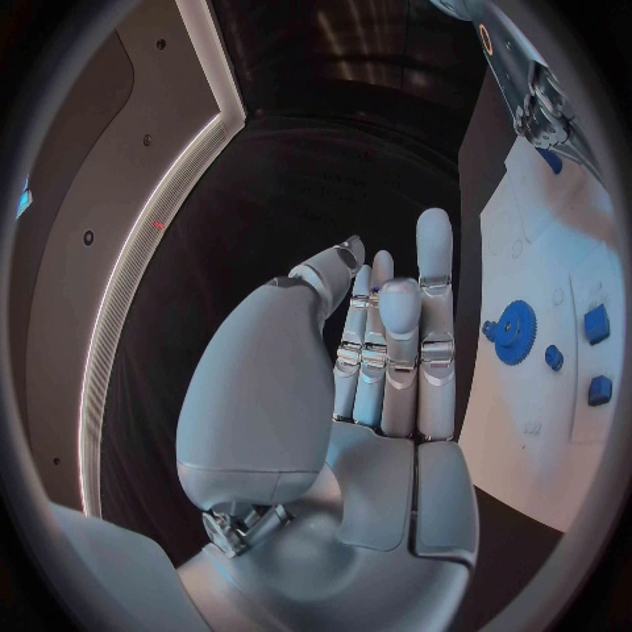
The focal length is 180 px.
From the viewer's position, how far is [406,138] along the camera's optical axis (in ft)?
2.361

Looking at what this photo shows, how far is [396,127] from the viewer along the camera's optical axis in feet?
2.435

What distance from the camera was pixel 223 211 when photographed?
0.819 metres

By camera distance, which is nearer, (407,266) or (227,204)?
(407,266)

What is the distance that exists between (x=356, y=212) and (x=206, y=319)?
0.720 metres

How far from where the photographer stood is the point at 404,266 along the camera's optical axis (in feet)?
1.867

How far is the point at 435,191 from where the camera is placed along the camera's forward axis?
0.618 m

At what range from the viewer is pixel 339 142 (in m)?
0.777

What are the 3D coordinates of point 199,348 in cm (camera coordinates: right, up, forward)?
(-50.7, -10.9, 65.8)

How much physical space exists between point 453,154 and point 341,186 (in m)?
0.678

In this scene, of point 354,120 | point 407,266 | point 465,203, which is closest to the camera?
point 465,203

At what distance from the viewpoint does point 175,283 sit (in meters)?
0.775

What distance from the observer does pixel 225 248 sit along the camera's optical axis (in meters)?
0.747

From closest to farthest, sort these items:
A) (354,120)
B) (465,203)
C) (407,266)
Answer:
(465,203), (407,266), (354,120)

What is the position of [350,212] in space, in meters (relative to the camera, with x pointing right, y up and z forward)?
(0.129, 0.330, 0.658)

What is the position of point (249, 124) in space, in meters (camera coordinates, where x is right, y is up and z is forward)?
(-0.556, 1.240, 1.057)

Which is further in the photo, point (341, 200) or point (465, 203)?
point (341, 200)

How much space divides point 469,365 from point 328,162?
872 millimetres

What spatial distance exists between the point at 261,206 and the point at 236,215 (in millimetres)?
143

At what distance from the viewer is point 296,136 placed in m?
0.859

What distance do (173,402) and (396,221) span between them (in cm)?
114.9

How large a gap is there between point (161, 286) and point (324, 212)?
3.196ft
